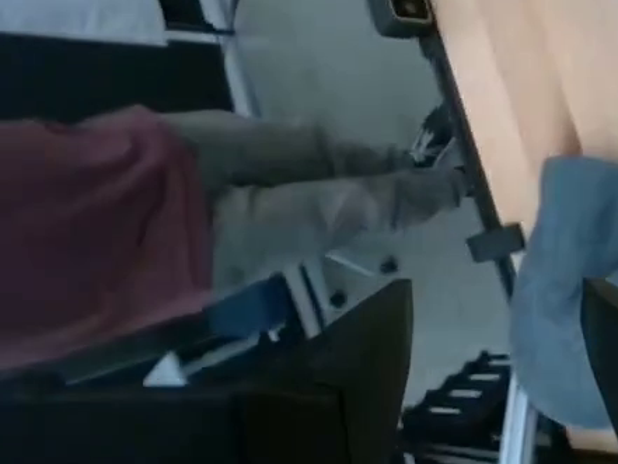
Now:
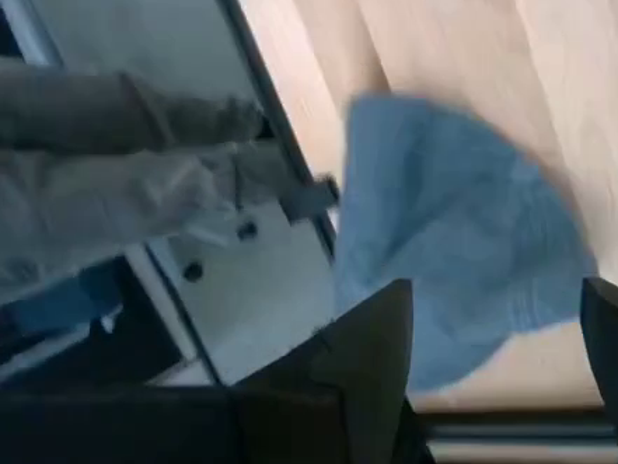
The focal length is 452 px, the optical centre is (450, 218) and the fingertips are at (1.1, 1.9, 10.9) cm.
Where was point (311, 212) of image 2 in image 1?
[495, 255]
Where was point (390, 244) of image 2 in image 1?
[578, 286]
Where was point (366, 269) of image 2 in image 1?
[556, 306]
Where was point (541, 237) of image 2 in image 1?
out of view
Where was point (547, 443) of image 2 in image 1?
out of view
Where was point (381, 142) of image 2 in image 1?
[577, 197]
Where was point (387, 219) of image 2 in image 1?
[576, 264]
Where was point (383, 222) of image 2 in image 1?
[572, 266]
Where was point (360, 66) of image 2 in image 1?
[557, 132]
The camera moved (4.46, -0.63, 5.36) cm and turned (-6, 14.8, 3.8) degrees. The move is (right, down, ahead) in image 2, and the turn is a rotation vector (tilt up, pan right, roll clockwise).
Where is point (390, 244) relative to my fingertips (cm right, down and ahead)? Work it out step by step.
In image 1: (578, 286)
Lens distortion: small
Without the rotation = (578, 286) rotated by (6, -14.8, -3.8) degrees = (460, 232)
Disparity in x = 460 - 390 = 70 px
Pixels from centre = 460 - 450 = 10 px
Depth = (focal length * move right - pixels from centre * move ahead) / disparity = (452 * 4.46 - 10 * 5.36) / 70 = (2015.92 - 53.6) / 70 = 1962.32 / 70 = 28.0 cm
Right of the camera = (x - centre x) * depth / focal length = (390 - 450) * 28.0 / 452 = -3.7 cm
Down from the camera = (y - centre y) * depth / focal length = (244 - 218) * 28.0 / 452 = 1.6 cm
Offset = (right, down, depth) - fingertips = (-3.7, 1.6, 28.0) - (1.1, 1.9, 10.9) = (-4.8, -0.3, 17.1) cm
If I closed now, would that point be between the fingertips? no
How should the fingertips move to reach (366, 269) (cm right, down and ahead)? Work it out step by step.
In image 1: (556, 306)
Lens distortion: small
Without the rotation = (556, 306) rotated by (6, -14.8, -3.8) degrees = (441, 253)
Disparity in x = 441 - 366 = 75 px
Pixels from centre = 441 - 450 = -9 px
Depth = (focal length * move right - pixels from centre * move ahead) / disparity = (452 * 4.46 - (-9) * 5.36) / 75 = (2015.92 - (-48.24)) / 75 = 2064.16 / 75 = 27.5 cm
Right of the camera = (x - centre x) * depth / focal length = (366 - 450) * 27.5 / 452 = -5.1 cm
Down from the camera = (y - centre y) * depth / focal length = (269 - 218) * 27.5 / 452 = 3.1 cm
Offset = (right, down, depth) - fingertips = (-5.1, 3.1, 27.5) - (1.1, 1.9, 10.9) = (-6.2, 1.2, 16.6) cm
If I closed now, would that point be between the fingertips? no
